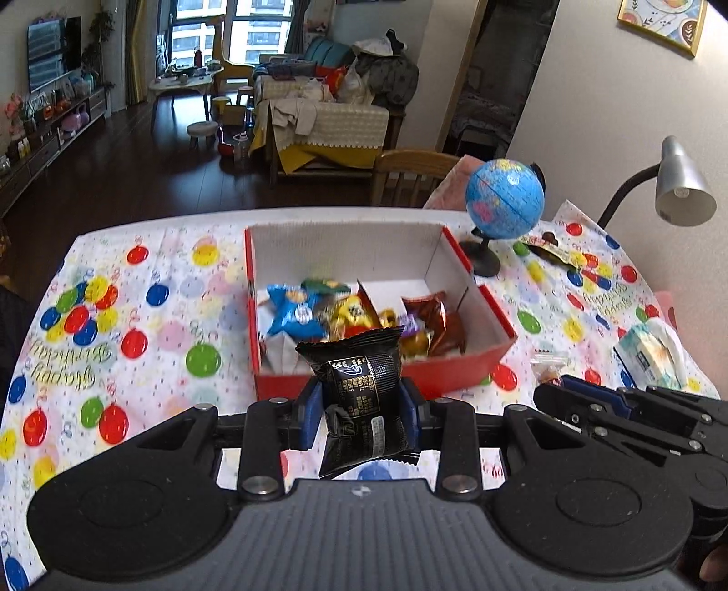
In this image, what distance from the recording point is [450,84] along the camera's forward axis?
1.818m

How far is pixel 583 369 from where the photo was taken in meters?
0.469

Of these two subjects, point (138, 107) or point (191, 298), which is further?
point (138, 107)

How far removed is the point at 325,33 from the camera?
3334 millimetres

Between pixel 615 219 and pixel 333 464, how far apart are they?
104.6cm

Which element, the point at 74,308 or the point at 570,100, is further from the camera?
the point at 570,100

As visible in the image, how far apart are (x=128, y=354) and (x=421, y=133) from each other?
87.48 inches

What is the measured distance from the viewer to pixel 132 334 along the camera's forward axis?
14.58 inches

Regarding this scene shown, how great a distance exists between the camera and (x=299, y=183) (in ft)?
7.045

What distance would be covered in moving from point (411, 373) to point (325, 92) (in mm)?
2116

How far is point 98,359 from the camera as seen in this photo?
333mm

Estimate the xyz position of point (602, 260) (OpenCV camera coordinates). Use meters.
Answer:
(0.571, -0.101, 0.653)

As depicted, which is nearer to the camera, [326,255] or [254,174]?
[326,255]

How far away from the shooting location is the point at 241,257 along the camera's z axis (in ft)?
1.663

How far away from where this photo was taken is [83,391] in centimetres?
30.1

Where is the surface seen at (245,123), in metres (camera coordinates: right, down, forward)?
(-0.997, -1.549, 2.526)

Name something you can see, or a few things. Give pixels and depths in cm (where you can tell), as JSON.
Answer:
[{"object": "green-and-brown wrapper", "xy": [553, 252], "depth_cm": 64.1}, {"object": "red cardboard box", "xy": [483, 291], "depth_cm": 39.6}, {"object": "grey desk lamp", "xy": [683, 187]}, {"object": "blue globe", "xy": [505, 198], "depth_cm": 46.5}, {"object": "tissue pack", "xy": [651, 353], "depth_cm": 43.0}, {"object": "balloon-print tablecloth", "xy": [150, 328], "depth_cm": 38.6}]

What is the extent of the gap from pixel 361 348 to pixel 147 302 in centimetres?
39.6
